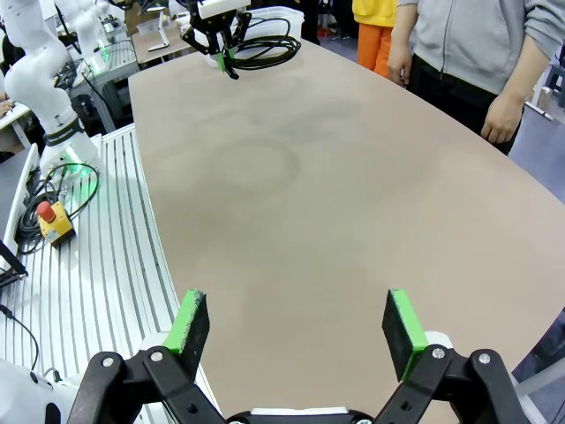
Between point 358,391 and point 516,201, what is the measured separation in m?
0.380

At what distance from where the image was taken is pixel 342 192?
0.457 m

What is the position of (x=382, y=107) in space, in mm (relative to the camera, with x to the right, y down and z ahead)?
(205, -232, 615)

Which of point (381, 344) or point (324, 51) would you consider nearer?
point (381, 344)

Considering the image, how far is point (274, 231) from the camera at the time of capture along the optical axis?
1.371 ft

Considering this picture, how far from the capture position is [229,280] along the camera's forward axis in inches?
14.72

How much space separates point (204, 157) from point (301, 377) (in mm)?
401

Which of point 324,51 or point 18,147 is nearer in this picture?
point 324,51

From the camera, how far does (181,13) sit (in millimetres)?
2327

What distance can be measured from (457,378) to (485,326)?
0.939 feet

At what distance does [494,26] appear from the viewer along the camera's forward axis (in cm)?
53.6

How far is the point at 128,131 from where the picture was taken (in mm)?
961

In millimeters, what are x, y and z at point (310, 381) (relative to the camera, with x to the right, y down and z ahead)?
(26, 158, 286)

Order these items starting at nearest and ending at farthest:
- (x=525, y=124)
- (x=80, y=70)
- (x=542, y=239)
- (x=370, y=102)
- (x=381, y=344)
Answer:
(x=381, y=344)
(x=542, y=239)
(x=370, y=102)
(x=80, y=70)
(x=525, y=124)

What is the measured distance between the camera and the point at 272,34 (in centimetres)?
81.9

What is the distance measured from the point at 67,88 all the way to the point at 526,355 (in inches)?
86.81

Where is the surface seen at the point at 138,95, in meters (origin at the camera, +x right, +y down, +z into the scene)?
(-0.413, -0.350, 0.795)

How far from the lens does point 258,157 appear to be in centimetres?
52.9

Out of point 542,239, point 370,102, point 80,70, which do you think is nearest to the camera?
point 542,239

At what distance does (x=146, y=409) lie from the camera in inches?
15.46

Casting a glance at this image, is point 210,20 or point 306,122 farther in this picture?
point 306,122

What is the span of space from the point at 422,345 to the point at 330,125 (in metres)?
0.535

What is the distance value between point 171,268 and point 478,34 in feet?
2.714
